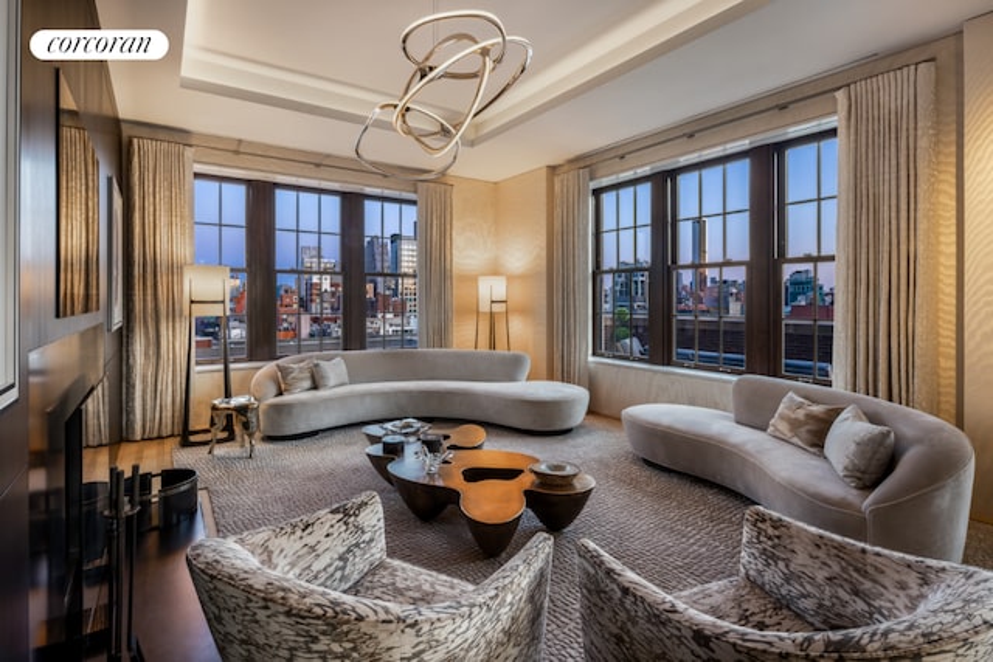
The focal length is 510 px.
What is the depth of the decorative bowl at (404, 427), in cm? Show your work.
Edges: (383, 427), (431, 427)
True size ≈ 36.4 cm
Size in pixels = 431 - 383 = 48 px
Distance = focal length × true size / size in pixels = 510 × 36.4 / 48 = 386.8 cm
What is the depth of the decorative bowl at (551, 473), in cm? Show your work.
Edges: (529, 470), (580, 471)
True size ≈ 28.3 cm
Size in pixels = √((580 - 529)² + (471 - 470)²) = 51 px
Distance = focal length × true size / size in pixels = 510 × 28.3 / 51 = 283.0 cm
